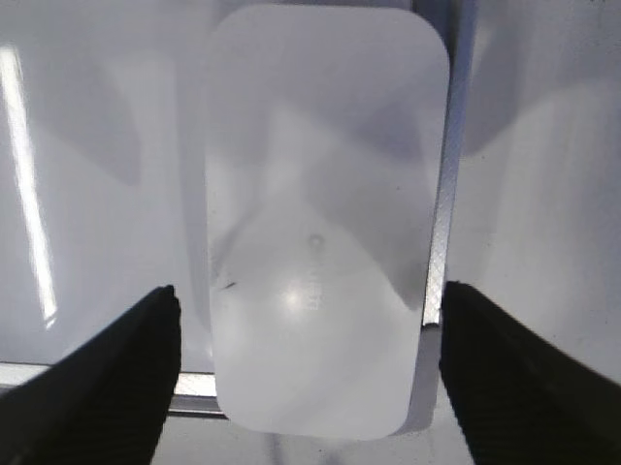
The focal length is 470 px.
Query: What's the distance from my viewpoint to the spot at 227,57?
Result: 4.6 inches
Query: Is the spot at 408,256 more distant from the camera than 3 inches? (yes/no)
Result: yes
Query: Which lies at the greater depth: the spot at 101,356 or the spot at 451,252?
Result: the spot at 451,252
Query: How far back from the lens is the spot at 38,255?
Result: 7.0 inches
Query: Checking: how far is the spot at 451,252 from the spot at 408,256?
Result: 2.1 inches
